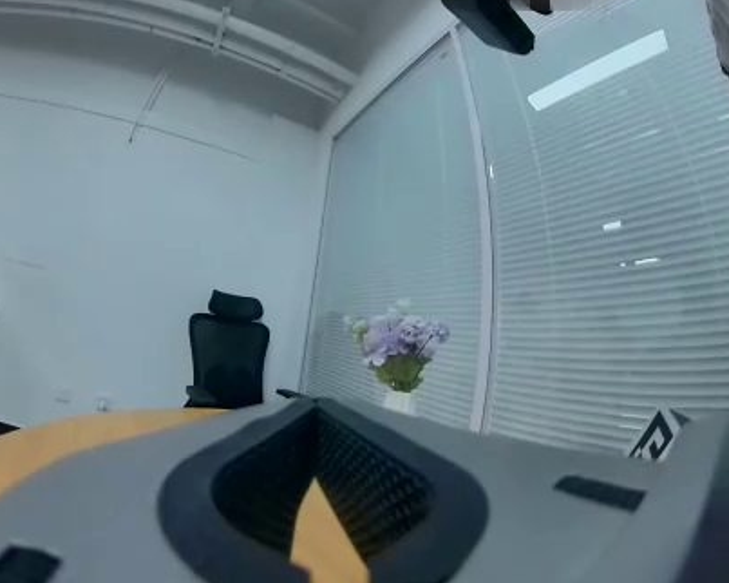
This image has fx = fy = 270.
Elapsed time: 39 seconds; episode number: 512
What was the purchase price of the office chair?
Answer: The photo cannot show this.
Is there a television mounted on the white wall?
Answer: No, there is not.
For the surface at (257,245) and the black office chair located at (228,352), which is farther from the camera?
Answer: the surface at (257,245)
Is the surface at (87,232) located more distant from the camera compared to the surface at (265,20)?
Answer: no
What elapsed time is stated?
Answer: The stated elapsed time is 39 seconds.
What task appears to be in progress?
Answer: The task is unclear from this view.
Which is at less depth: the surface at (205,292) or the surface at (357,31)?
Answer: the surface at (205,292)
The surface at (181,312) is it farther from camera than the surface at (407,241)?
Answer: yes
